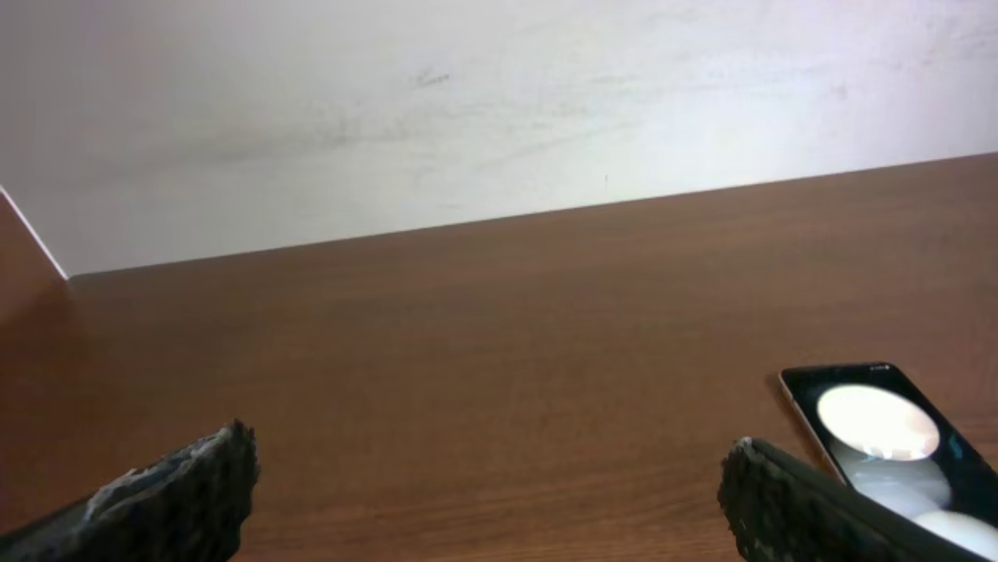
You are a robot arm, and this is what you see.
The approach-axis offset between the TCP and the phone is 130 mm.
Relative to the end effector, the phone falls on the right.
